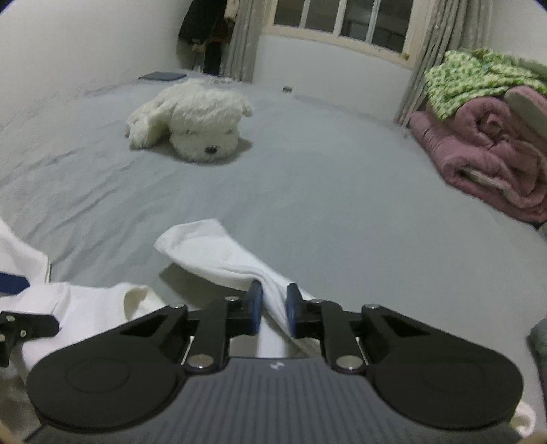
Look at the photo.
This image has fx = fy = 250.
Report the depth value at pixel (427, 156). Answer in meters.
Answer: Approximately 0.733 m.
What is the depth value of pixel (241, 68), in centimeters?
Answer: I'd estimate 199.0 cm.
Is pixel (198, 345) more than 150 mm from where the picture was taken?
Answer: No
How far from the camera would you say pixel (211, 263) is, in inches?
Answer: Looks like 7.1 in.
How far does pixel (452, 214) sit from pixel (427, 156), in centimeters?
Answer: Close to 40.9 cm.
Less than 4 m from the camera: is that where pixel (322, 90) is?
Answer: Yes
